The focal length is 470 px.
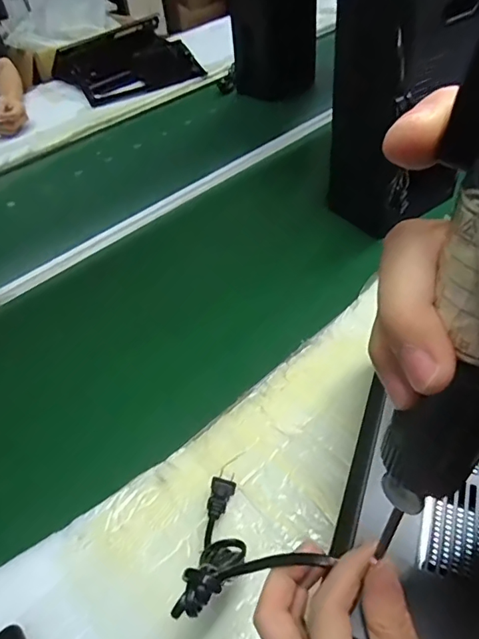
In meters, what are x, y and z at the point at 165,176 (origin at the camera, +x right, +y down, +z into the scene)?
(-0.179, -0.349, 1.150)

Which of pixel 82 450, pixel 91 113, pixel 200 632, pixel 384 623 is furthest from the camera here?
pixel 91 113

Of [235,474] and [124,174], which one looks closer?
[235,474]

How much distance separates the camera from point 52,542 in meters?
0.478

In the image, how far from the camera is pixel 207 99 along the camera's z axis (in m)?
1.275

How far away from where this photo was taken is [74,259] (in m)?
0.807

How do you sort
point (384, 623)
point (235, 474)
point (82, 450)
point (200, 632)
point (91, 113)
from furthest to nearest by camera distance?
point (91, 113) → point (82, 450) → point (235, 474) → point (200, 632) → point (384, 623)

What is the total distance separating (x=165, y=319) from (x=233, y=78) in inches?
32.84

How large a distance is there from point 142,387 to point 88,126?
0.749 m

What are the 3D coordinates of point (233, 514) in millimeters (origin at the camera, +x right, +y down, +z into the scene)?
(-6, 198, 481)

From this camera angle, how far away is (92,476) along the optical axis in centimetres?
79.8

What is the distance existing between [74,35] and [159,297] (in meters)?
1.316

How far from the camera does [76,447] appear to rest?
0.809 meters

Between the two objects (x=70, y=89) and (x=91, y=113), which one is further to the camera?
(x=70, y=89)

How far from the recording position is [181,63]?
1.407m

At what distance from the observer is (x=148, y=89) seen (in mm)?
1361

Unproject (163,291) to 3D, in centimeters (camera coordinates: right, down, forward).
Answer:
(-13.6, -4.9, 84.5)

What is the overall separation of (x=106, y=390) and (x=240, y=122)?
79.2 centimetres

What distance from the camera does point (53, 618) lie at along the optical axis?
1.389ft

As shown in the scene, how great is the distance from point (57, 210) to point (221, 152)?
42.0cm

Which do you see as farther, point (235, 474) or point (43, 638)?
point (235, 474)

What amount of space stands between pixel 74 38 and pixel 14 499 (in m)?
1.559

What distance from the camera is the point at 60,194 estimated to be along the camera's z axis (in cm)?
104.4
